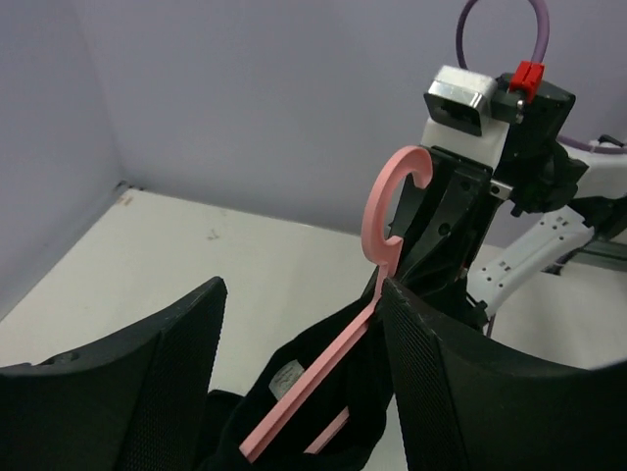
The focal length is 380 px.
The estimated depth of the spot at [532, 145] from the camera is 31.6 centimetres.
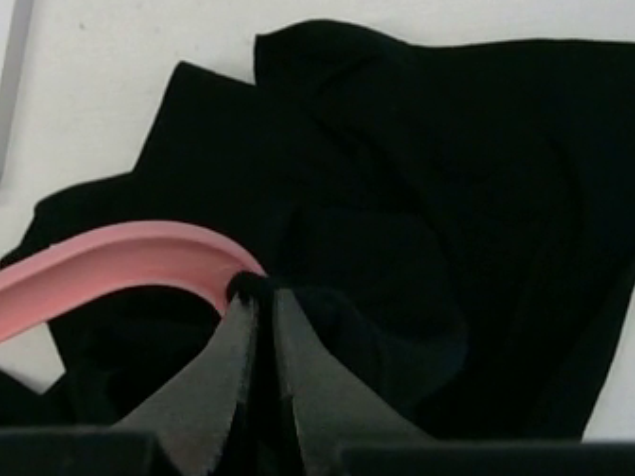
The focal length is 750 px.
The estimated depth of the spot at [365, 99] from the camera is 36.3 centimetres.
